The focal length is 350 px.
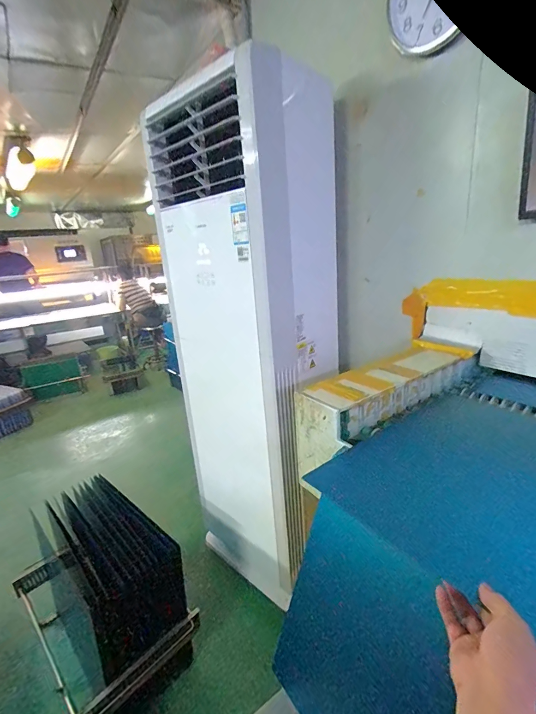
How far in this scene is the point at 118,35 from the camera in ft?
5.07

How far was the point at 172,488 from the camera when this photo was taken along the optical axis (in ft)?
8.63

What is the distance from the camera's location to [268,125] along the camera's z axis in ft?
3.14

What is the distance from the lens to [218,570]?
5.803 feet

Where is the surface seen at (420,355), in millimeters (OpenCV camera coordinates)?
(456, -3, 1058)

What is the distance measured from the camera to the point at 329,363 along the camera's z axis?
1314 millimetres

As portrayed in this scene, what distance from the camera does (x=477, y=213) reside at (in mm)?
983

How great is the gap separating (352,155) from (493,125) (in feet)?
1.59

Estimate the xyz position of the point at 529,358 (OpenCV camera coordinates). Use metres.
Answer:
(0.702, 0.004, 0.949)

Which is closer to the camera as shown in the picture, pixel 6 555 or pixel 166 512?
pixel 6 555

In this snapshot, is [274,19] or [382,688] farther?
[274,19]

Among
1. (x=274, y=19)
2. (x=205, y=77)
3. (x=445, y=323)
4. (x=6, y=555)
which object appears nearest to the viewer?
(x=205, y=77)

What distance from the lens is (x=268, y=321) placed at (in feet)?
3.83

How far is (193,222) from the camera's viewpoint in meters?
1.24

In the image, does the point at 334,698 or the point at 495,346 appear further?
the point at 495,346

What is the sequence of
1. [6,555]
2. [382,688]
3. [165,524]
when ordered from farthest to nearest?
1. [165,524]
2. [6,555]
3. [382,688]

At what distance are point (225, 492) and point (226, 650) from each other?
2.054 ft

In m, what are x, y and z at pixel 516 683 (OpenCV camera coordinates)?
(0.219, 0.288, 0.311)

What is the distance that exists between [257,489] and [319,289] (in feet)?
3.64

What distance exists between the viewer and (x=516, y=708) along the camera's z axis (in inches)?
11.61

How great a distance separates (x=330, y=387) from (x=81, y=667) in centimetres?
143.1

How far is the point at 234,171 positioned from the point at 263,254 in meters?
0.26

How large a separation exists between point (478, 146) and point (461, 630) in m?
1.04
